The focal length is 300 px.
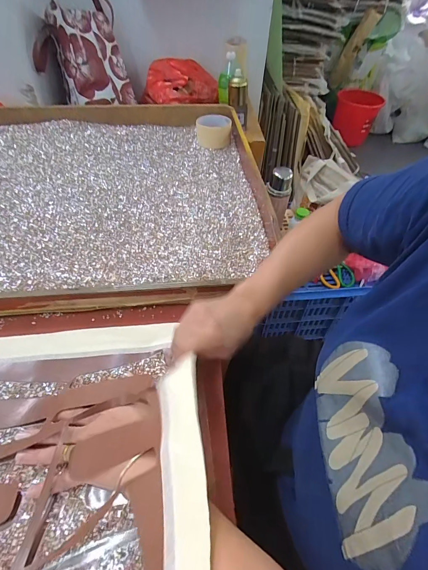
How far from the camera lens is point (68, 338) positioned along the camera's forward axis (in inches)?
17.37

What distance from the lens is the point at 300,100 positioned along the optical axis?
4.503ft

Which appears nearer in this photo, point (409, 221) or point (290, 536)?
point (409, 221)

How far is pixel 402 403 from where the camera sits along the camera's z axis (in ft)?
0.689

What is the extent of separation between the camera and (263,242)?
1.797 feet

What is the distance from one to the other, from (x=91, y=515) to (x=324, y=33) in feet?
6.936

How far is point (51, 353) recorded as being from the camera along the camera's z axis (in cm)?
42.4

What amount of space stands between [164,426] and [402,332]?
222 mm

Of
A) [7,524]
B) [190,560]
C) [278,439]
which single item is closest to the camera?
[190,560]

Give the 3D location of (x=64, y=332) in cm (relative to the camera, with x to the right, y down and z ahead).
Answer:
(-22.1, 7.0, 44.8)

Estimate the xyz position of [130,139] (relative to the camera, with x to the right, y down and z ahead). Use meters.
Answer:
(-0.216, -0.374, 0.782)

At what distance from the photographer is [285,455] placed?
1.331ft

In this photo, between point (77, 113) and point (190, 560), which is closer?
point (190, 560)

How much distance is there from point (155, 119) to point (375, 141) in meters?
2.117

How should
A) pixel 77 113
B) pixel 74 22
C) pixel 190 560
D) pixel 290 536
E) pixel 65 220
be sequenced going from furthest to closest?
pixel 74 22 → pixel 77 113 → pixel 65 220 → pixel 290 536 → pixel 190 560

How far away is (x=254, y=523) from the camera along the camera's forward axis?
0.351 m

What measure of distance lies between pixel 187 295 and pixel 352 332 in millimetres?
260

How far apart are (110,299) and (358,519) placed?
1.270 ft

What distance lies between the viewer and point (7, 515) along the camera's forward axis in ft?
1.015

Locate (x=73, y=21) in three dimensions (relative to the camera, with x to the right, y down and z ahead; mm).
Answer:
(-422, -796, 913)

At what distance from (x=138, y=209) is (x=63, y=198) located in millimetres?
165

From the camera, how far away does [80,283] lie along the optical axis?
1.587 ft

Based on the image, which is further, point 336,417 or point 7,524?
point 7,524
